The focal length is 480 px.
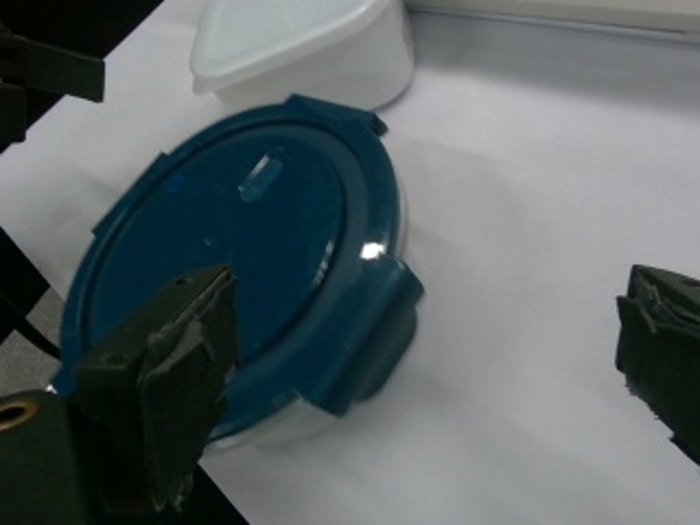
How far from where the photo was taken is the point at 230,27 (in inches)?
11.15

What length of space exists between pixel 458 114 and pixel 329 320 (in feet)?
0.549

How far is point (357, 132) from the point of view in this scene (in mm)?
184

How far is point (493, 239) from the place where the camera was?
0.215m

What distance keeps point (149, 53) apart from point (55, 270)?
24.2cm

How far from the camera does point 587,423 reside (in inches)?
6.42

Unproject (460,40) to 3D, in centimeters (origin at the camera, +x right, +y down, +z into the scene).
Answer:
(6.9, -13.9, 29.1)

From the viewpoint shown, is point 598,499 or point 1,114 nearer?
point 598,499

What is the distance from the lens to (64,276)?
33.9 cm

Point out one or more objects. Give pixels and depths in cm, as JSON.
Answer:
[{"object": "lid", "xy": [241, 241], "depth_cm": 17.9}]

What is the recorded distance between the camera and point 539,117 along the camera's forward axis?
23.8cm

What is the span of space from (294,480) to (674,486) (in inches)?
5.51

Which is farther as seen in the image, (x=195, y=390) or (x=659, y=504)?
(x=659, y=504)

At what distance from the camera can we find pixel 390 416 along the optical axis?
19.5cm

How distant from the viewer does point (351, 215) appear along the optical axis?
0.541 ft

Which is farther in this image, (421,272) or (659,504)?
(421,272)

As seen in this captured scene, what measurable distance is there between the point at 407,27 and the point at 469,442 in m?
0.240

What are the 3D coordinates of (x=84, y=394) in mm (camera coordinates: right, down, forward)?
(-35, 18, 66)
